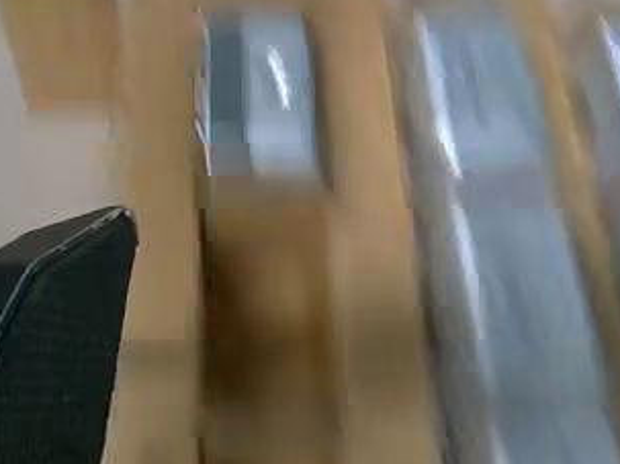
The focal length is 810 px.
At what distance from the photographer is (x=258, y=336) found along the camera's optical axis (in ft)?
0.540

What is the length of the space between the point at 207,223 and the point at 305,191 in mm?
21

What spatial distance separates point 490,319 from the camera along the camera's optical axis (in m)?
0.146

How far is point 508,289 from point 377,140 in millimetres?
45

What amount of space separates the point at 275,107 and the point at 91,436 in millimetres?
92

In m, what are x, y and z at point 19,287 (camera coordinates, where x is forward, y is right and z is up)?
(0.072, -0.025, -0.005)

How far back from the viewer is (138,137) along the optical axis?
167mm

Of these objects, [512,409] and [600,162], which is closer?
[512,409]

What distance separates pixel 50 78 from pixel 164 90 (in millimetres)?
37

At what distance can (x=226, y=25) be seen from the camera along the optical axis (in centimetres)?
17.1

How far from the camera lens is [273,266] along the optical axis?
0.167 m

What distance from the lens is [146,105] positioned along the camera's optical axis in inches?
6.72

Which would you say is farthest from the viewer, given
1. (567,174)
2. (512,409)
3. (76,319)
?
(567,174)

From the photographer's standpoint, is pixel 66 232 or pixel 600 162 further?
pixel 600 162

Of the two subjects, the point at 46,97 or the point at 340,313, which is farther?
the point at 46,97

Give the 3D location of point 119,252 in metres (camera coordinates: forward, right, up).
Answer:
(0.097, -0.022, -0.002)

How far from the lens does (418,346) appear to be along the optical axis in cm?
15.5

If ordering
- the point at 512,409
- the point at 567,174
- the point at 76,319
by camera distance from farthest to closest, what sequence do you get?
the point at 567,174 > the point at 512,409 > the point at 76,319

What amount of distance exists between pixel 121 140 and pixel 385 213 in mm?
56

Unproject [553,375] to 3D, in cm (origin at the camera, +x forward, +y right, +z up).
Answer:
(14.3, 4.3, -2.5)

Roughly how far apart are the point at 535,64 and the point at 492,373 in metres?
0.080

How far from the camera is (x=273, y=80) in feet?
0.548

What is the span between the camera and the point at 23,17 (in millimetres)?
175
